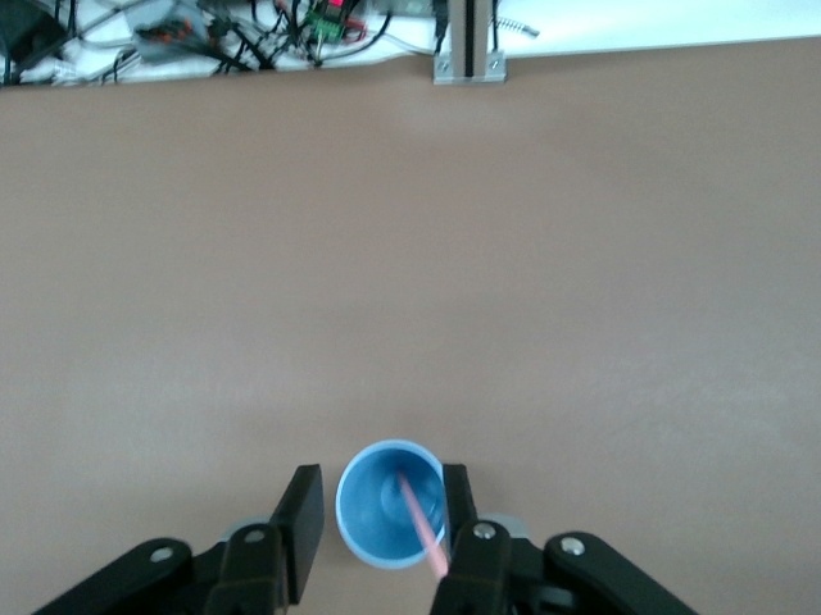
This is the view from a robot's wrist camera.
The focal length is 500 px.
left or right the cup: left
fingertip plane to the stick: 7.6 in
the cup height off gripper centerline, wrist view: down: 4.8 in
